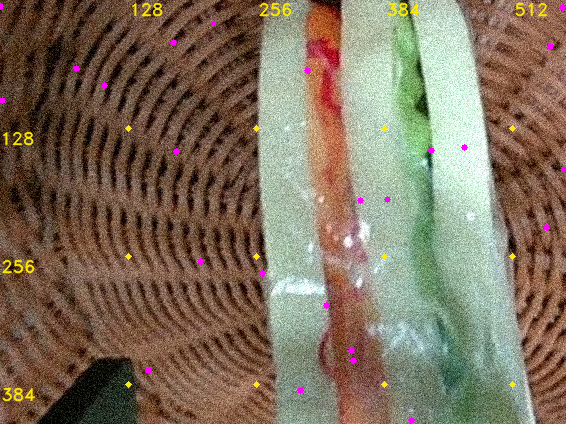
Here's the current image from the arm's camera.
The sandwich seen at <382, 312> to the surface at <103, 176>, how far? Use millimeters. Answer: Approximately 115 millimetres
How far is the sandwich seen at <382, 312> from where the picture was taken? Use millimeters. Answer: Approximately 152 millimetres
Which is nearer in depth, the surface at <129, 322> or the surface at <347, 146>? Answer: The surface at <347, 146>
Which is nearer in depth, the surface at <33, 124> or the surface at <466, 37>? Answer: The surface at <466, 37>
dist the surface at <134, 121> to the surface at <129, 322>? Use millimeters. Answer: Approximately 73 millimetres
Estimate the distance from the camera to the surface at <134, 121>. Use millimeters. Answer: Approximately 225 millimetres
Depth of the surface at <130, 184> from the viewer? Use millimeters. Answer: Approximately 237 millimetres
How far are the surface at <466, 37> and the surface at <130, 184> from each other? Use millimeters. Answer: Approximately 118 millimetres
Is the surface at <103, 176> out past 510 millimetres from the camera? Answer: Nope
